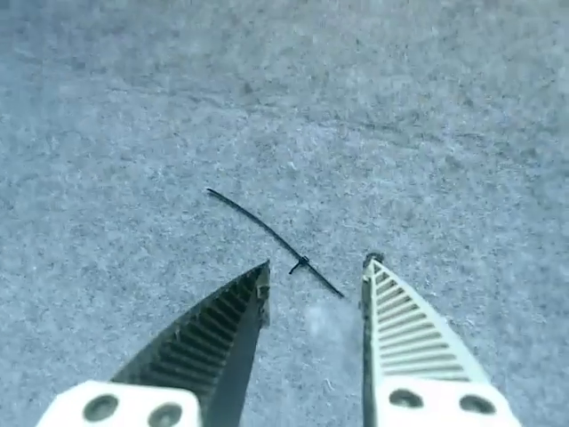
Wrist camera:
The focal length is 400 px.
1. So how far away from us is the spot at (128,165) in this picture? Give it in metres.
0.276 m
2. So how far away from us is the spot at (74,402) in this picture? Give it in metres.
0.073 m
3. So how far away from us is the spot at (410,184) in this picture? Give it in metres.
0.222 m
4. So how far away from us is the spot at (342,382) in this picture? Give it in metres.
0.234 m
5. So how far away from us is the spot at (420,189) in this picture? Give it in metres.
0.221 m
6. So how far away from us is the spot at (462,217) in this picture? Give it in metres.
0.215 m
